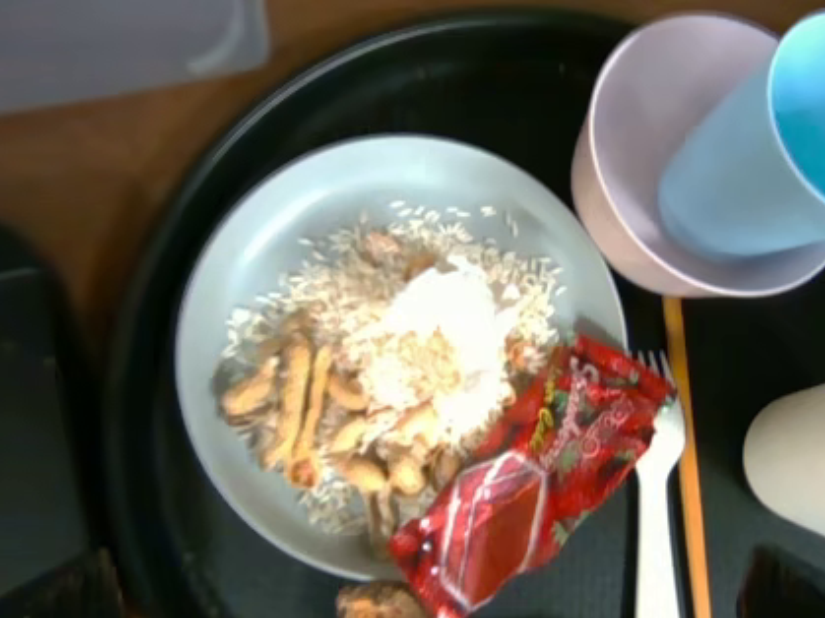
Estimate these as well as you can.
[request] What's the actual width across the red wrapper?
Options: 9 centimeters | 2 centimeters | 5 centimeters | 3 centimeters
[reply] 5 centimeters
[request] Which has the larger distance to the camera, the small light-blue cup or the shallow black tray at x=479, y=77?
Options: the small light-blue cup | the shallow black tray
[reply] the shallow black tray
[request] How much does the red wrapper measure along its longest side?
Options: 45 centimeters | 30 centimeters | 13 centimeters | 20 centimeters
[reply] 13 centimeters
